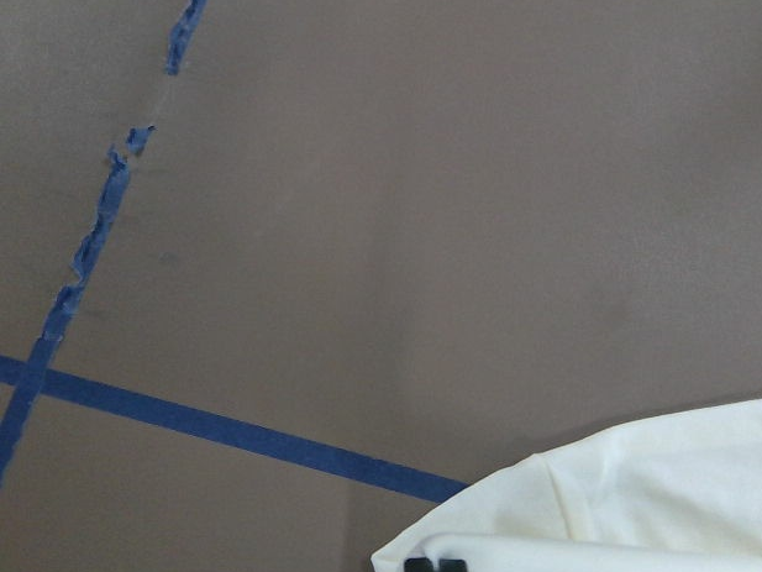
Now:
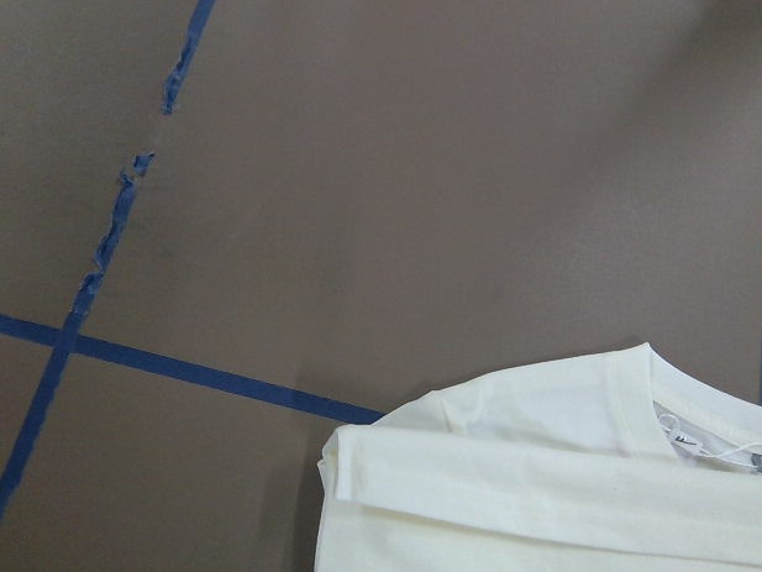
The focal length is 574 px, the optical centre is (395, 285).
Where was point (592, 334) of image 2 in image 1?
[755, 369]
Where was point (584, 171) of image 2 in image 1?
[732, 142]
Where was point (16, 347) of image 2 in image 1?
out of view
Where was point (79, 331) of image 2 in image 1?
[50, 365]
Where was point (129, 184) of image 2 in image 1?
[120, 166]
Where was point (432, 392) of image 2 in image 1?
[534, 455]
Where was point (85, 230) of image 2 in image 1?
[62, 227]
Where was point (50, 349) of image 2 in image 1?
[11, 389]
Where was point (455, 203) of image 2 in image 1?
[556, 187]
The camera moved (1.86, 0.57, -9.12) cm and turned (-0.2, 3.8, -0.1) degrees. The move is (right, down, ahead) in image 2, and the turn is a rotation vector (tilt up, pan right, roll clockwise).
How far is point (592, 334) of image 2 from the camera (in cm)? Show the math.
Same point in image 1: (755, 369)
Lens distortion: small
Without the rotation = (755, 369) rotated by (0.2, -3.8, 0.1) degrees = (704, 364)
Disparity in x = 704 − 592 = 112 px
Pixels from centre = 704 − 395 = 309 px
Depth = (focal length × move right − pixels from centre × move ahead) ÷ disparity = (574 × 1.86 − 309 × (-9.12)) ÷ 112 = (1067.64 − (-2818.08)) ÷ 112 = 3885.72 ÷ 112 = 34.7 cm
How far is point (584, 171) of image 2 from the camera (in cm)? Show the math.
Same point in image 1: (732, 142)
Lens distortion: small
Without the rotation = (732, 142) rotated by (0.2, -3.8, 0.1) degrees = (683, 146)
Disparity in x = 683 − 584 = 99 px
Pixels from centre = 683 − 395 = 288 px
Depth = (focal length × move right − pixels from centre × move ahead) ÷ disparity = (574 × 1.86 − 288 × (-9.12)) ÷ 99 = (1067.64 − (-2626.56)) ÷ 99 = 3694.2 ÷ 99 = 37.3 cm
